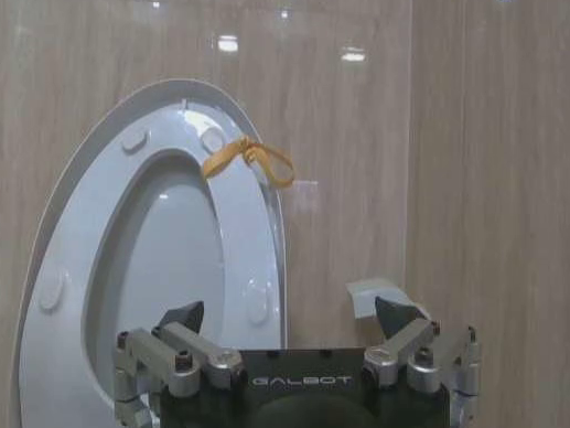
**Question:** Give the 3D distance separating the raised lid at (70, 179) and point (269, 95). Report lengths in cm. Roughly is fine. Digits only.
**Answer:** 46

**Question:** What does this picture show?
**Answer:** A robot gripper is in front of a raised white toilet seat with a yellow-orange ribbon tied around it.

**Question:** How far does point (425, 295) lie from the point of view of this shot, in cm? Roughly is fine. Digits only.
**Answer:** 73

**Question:** Range to the raised lid at (70, 179), in cm? Roughly is fine. Digits only.
**Answer:** 57

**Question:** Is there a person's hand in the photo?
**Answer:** No, there is no person's hand in view.

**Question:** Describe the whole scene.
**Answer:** A white toilet seat and lid stand upright against a glossy, beige wood-grain wall, with a yellow-orange strip tied around the right side of the seat. A dark gripper with grey metal linkages reaches in from the bottom of the view. A small pale piece of material is visible on the right, just behind one of the gripper's fingers.

**Question:** So how far is point (217, 273) from point (358, 254), in cm? Roughly is fine. Digits only.
**Answer:** 38

